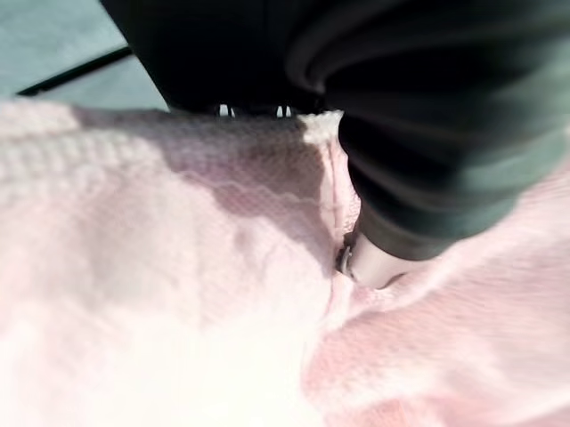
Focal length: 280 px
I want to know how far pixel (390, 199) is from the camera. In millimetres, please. 76
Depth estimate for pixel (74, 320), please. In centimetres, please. 12.4
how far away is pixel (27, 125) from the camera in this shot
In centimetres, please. 11.8
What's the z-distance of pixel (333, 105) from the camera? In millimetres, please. 71
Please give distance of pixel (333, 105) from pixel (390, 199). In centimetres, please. 2.9
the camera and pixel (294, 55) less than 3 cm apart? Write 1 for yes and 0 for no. 0
